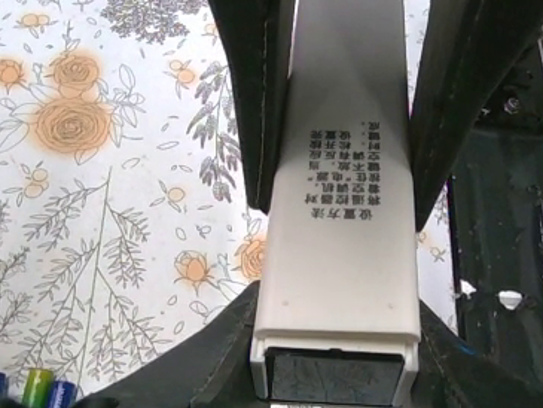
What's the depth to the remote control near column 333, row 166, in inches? Its depth is about 4.7 in.
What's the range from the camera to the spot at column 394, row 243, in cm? 10.9 cm from the camera.
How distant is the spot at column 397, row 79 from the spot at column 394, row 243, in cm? Straight line: 4.5 cm.
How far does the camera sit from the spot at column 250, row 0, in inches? Roughly 3.9 in from the viewpoint.
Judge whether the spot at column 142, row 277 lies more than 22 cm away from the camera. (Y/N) Y
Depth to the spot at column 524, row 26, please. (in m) Approximately 0.093 m.
